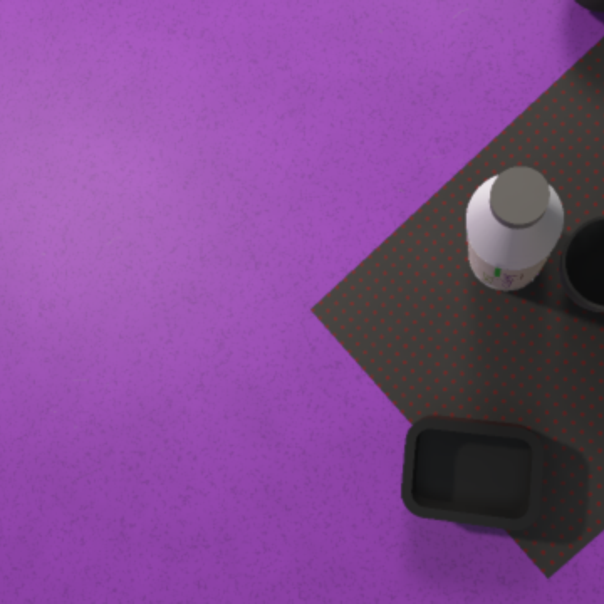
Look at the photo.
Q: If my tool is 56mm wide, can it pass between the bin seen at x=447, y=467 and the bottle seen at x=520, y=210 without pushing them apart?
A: yes
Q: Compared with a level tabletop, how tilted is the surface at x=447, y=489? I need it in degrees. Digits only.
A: 0
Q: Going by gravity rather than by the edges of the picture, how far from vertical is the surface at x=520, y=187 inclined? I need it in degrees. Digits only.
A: 90
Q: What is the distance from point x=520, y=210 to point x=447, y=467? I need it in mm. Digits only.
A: 229
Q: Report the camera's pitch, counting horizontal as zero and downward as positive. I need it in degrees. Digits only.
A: 74
